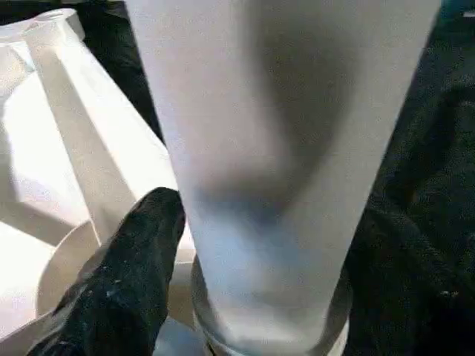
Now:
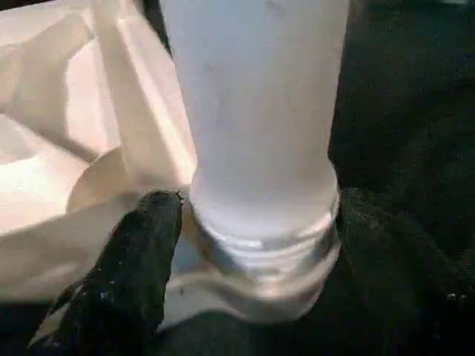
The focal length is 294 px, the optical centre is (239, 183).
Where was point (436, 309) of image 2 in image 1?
on the gripper
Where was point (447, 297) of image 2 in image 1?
on the gripper
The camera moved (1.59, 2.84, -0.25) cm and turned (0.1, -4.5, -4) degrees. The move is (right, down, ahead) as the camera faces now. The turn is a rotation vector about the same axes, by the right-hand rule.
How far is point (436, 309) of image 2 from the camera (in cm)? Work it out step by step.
Match in image 1: it moves with the camera, so can't triangulate
Estimated depth ≈ 6.2 cm
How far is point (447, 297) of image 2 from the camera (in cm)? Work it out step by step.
Match in image 1: it moves with the camera, so can't triangulate
Estimated depth ≈ 6.1 cm
